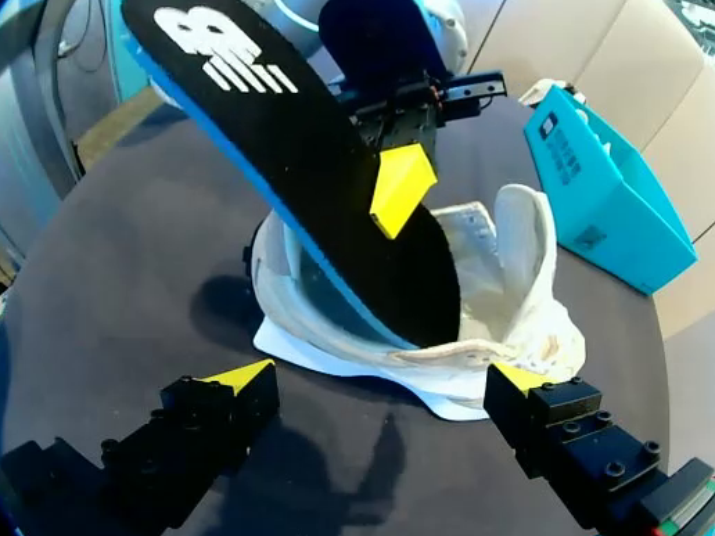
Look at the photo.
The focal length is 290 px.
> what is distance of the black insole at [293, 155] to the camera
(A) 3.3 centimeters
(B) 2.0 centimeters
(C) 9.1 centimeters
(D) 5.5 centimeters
C
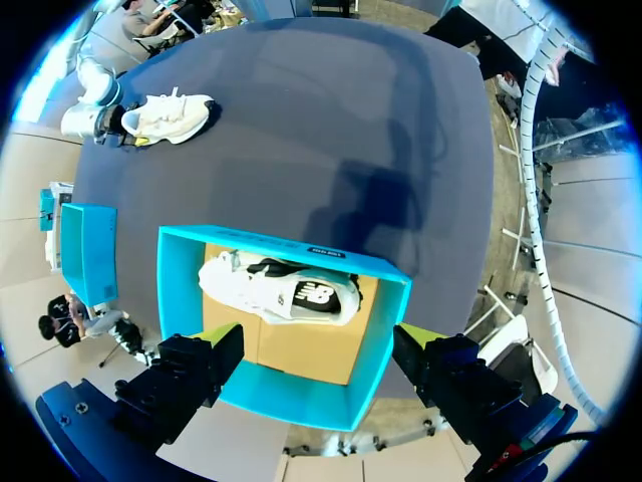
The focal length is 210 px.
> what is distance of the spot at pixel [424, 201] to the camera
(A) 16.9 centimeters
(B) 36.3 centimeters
B
